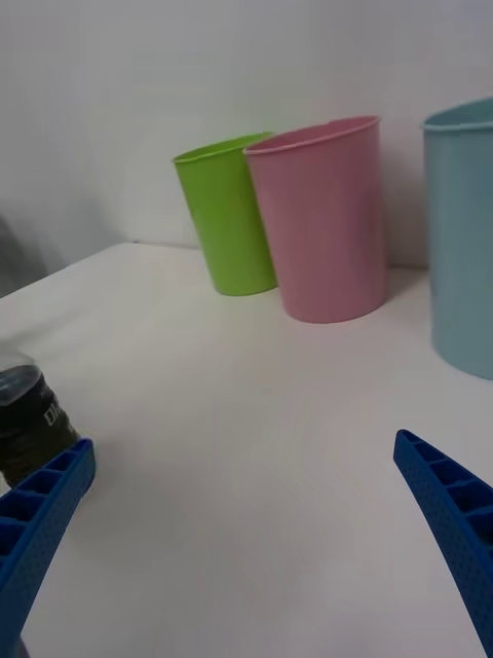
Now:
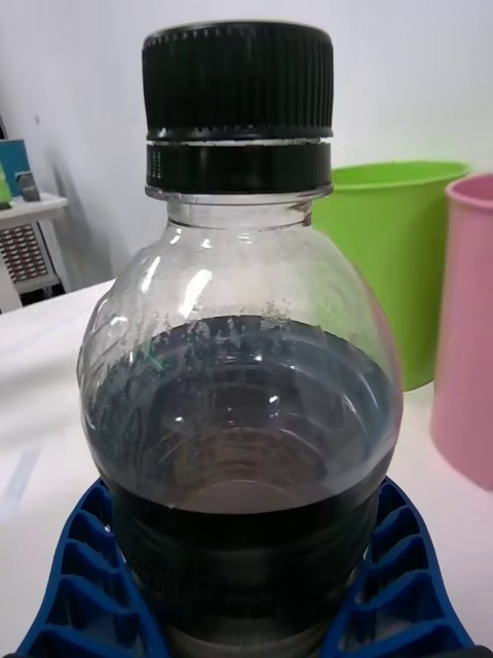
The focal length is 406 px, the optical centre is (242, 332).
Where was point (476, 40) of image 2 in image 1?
[260, 55]
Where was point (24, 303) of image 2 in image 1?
out of view
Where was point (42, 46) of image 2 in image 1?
out of view
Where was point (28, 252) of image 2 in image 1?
out of view
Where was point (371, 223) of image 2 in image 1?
[213, 179]
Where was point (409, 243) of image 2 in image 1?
[240, 187]
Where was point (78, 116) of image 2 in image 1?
out of view
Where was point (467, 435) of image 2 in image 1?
[289, 292]
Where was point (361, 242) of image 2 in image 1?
[211, 192]
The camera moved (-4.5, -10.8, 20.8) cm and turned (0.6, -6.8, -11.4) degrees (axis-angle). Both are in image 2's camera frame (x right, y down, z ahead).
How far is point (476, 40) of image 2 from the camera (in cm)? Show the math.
Same point in image 1: (260, 55)
Lens distortion: small
With the camera's turn undone = (260, 55) rotated by (-0.6, 6.8, 11.4) degrees = (363, 70)
Shift in x = 363 − 476 = -113 px
Pixels from centre = 363 − 242 = 121 px
Depth = (focal length × move right − pixels from centre × move ahead) ÷ shift = (406 × (-4.5) − 121 × 20.8) ÷ (-113) = (-1827 − 2516.8) ÷ (-113) = -4343.8 ÷ (-113) = 38.4 cm
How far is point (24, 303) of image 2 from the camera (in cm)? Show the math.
Same point in image 1: out of view, so can't triangulate
Depth ≈ 309.4 cm
